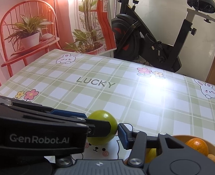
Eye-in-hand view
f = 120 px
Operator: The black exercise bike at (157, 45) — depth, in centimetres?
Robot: 66.9
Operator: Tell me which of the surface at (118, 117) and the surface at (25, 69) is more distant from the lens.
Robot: surface at (25, 69)
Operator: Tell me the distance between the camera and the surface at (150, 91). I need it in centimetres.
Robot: 25.1
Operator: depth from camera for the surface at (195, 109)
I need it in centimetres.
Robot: 20.4
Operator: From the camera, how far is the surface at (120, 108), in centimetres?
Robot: 21.6
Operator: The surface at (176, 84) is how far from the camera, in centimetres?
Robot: 27.1
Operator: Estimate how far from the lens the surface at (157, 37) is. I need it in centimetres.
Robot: 111.2
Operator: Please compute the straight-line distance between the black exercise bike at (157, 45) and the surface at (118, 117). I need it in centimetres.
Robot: 62.9
